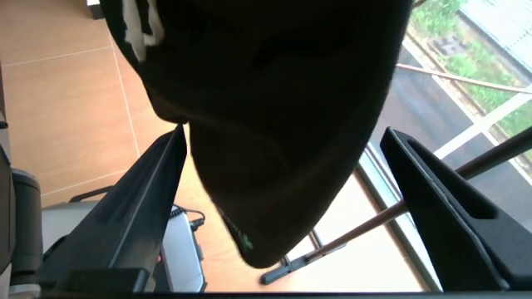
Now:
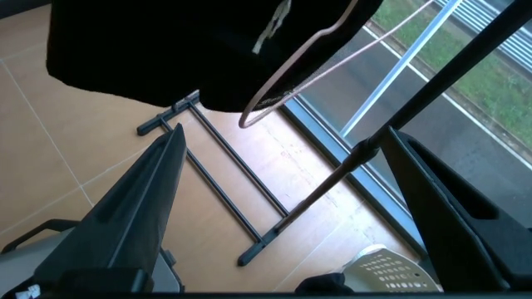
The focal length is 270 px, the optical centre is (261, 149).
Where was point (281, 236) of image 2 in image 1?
[310, 266]
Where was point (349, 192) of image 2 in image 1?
[391, 243]
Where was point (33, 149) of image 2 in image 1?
[115, 124]
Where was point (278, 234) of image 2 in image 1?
[307, 264]
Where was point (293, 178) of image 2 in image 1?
[335, 212]
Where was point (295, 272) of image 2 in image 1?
out of view
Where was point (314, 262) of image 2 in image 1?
out of view
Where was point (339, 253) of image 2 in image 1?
out of view
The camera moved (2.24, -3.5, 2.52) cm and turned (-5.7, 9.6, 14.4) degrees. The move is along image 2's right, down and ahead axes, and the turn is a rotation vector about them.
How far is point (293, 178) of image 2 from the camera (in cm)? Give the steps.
Same point in image 1: (335, 212)
Lens distortion: small
With the camera's turn undone = (335, 212) rotated by (5.7, -9.6, -14.4) degrees = (297, 169)
Disparity in y = 169 - 178 = -9 px, too small to triangulate
Estimated depth ≈ 120.6 cm
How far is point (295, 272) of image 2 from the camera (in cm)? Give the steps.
Same point in image 1: out of view, so can't triangulate
Estimated depth ≈ 103.6 cm
